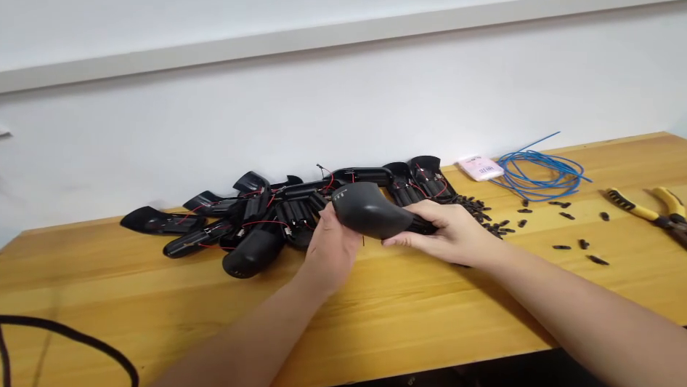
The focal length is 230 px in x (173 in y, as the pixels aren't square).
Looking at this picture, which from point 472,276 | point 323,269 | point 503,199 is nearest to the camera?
point 323,269

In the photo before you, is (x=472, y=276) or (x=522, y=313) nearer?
(x=522, y=313)

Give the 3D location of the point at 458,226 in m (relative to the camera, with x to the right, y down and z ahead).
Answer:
(0.116, 0.044, 0.224)

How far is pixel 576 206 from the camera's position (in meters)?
0.357

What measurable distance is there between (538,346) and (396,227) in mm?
227

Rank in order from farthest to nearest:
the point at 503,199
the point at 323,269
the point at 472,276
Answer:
the point at 503,199 > the point at 472,276 > the point at 323,269

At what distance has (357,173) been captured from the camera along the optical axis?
1.448ft

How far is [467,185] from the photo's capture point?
0.432m

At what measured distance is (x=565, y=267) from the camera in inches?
11.22

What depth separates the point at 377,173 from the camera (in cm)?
42.6

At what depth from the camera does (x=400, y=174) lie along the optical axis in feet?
1.443

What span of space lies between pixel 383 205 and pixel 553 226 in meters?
0.313

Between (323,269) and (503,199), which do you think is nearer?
(323,269)

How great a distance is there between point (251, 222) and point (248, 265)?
9.0cm

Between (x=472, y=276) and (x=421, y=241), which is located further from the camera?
(x=472, y=276)

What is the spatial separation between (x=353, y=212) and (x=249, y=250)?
19.5 centimetres

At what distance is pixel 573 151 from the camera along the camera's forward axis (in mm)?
457

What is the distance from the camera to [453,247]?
0.758 ft

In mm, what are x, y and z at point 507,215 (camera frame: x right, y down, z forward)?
(273, 49, 363)

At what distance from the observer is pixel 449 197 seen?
1.268 ft

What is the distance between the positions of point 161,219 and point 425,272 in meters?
0.521

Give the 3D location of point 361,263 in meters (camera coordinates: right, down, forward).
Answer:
(0.029, 0.140, 0.344)

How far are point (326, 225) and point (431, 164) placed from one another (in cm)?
31.4
